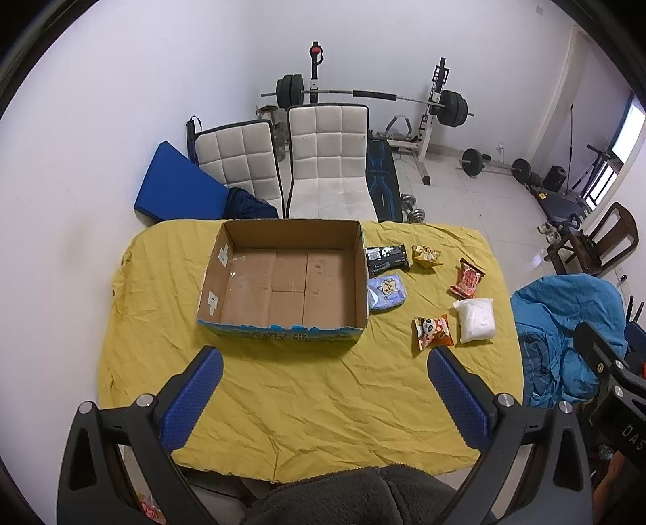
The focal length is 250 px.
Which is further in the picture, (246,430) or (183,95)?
(183,95)

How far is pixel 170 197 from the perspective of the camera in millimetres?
732

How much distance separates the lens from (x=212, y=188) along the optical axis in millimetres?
942

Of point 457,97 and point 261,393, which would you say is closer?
point 261,393

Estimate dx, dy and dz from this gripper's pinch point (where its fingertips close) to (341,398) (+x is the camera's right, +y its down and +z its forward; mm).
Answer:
(23, 181, 248)

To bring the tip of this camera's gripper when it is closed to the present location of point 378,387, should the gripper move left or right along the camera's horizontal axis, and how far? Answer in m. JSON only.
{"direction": "right", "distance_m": 0.089}

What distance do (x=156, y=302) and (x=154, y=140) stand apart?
665 mm

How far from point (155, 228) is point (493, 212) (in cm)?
224.7

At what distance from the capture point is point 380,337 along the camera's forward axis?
43.8cm

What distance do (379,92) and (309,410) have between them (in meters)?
1.94

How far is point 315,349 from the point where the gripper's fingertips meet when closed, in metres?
0.31

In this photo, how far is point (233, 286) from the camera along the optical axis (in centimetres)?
48.8

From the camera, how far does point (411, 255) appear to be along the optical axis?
1.756ft

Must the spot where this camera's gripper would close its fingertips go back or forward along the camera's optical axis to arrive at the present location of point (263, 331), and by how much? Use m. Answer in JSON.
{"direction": "forward", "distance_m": 0.248}

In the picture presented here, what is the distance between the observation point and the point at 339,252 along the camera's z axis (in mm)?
530

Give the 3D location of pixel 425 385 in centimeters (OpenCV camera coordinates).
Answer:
(17.9, 20.5, 38.6)

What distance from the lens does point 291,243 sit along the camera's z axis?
1.740ft

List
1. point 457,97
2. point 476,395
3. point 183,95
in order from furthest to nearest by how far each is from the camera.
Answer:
point 457,97, point 183,95, point 476,395

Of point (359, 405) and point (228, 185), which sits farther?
point (228, 185)

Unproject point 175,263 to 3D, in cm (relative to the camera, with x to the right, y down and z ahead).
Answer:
(-37.2, -2.3, 50.7)

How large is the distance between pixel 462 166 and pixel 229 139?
6.876ft

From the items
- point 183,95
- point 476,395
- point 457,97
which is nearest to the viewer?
point 476,395

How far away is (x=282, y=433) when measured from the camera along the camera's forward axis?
340 millimetres

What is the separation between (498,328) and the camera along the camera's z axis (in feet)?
1.42

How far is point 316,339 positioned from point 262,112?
2.00 metres

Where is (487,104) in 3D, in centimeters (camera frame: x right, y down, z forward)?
(147.2, -155.6, 145.2)

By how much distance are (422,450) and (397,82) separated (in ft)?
7.33
